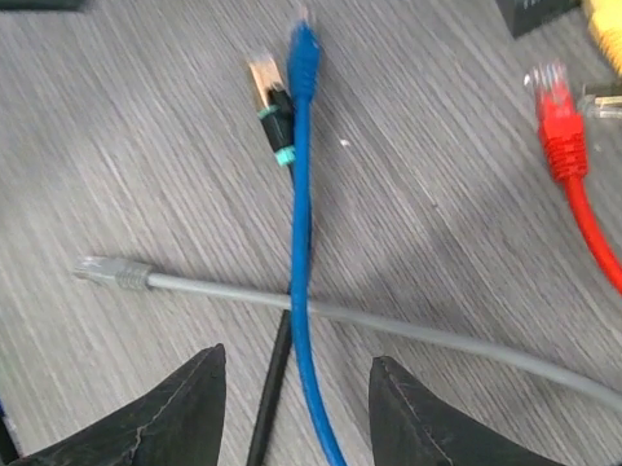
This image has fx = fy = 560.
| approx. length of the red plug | 4.4 centimetres |
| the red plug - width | 1.5 centimetres |
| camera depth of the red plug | 19.7 centimetres |
